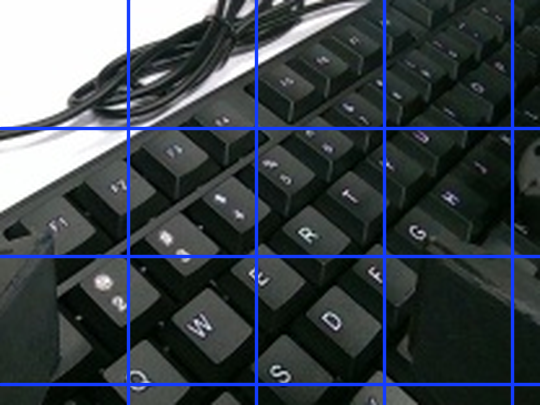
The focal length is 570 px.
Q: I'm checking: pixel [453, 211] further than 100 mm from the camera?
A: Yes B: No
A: A
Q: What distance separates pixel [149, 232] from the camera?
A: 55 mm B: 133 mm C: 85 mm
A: B
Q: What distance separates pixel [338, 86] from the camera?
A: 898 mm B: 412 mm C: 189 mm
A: C
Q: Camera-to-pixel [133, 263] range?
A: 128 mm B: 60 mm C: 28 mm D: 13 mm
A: A
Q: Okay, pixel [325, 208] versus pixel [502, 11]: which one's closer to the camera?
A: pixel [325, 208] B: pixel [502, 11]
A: A
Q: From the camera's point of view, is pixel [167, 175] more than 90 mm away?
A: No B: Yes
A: B
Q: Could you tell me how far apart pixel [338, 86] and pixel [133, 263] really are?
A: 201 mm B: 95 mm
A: B
